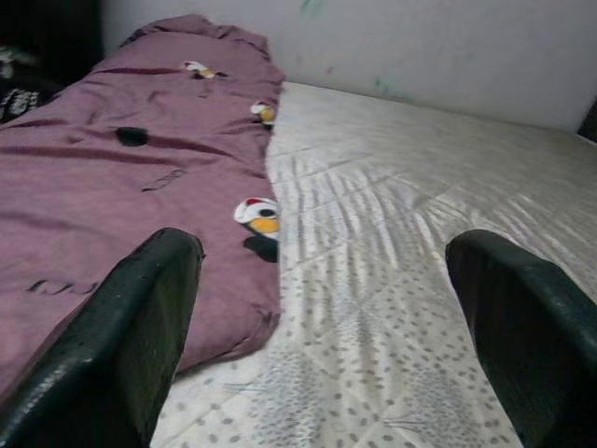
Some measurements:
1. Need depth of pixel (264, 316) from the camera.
About 378mm
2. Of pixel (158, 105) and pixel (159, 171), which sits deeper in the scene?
Pixel (158, 105)
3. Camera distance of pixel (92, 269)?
About 353mm
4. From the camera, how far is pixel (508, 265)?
About 76mm
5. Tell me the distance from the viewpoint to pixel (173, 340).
About 82mm
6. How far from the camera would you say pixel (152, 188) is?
About 533mm
